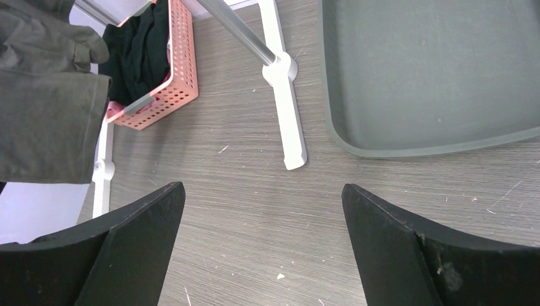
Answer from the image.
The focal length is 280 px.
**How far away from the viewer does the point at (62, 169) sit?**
The point at (62, 169) sits about 41.3 cm away.

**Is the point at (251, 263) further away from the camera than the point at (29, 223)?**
No.

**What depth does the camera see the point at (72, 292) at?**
Maybe 6.5 cm.

